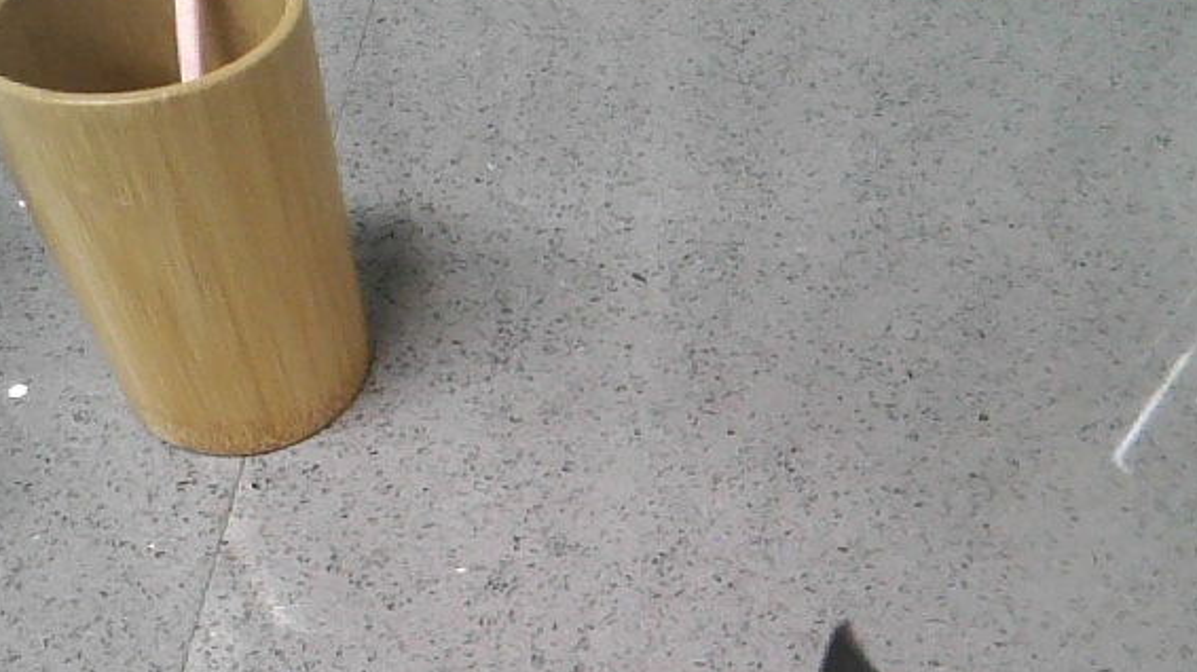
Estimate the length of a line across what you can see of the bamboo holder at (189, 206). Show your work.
True size ≈ 7.5 cm
Edges: (43, 231), (338, 175)
Size in the image = √((338 - 43)² + (231 - 175)²) = 300 px
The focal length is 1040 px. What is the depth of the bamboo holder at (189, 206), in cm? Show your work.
Distance = focal length · true size / size in the image = 1040 · 7.5 / 300 = 26.0 cm
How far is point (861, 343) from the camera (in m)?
0.362
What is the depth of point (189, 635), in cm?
29.6
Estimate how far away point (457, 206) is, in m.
0.400
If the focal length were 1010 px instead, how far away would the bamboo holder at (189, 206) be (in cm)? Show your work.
Distance = focal length · true size / size in the image = 1010 · 7.5 / 300 = 25.2 cm
